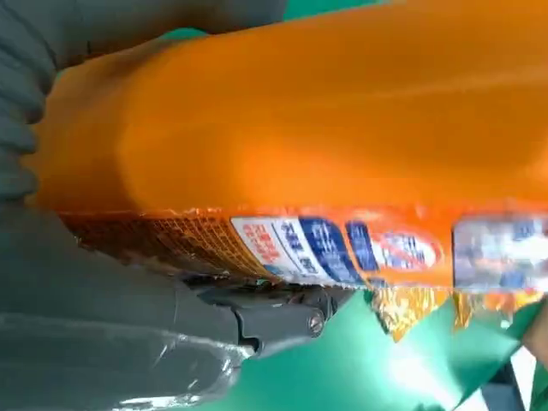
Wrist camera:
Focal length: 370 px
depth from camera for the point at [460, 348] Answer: 21.1 inches.
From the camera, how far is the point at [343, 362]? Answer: 16.0 inches.
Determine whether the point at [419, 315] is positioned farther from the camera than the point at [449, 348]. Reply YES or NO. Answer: NO.
